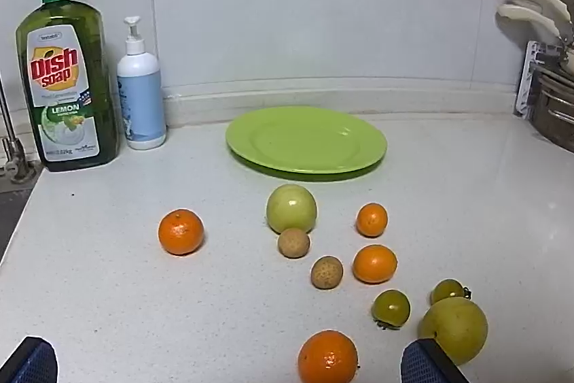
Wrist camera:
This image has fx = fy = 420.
Prompt: Pushing the green dish soap bottle at (65,80) over toward the green apple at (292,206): left or right, camera view? Answer in JSON.
Response: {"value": "right"}

Prompt: Which would survive longer if the image were gradually cropped from the right: the green apple or the green dish soap bottle at (65,80)? Answer in JSON.
Response: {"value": "the green dish soap bottle"}

Prompt: Which is safer from a crop that removes the bottom part of the photo, the green apple or the green dish soap bottle at (65,80)? Answer in JSON.
Response: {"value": "the green dish soap bottle"}

Prompt: If you read the image row by row starting at the top edge, which of the green apple or the green dish soap bottle at (65,80) comes up first? Answer in JSON.
Response: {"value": "the green dish soap bottle"}

